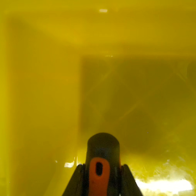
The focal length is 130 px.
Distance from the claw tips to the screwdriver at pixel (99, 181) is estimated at 0.8 inches.
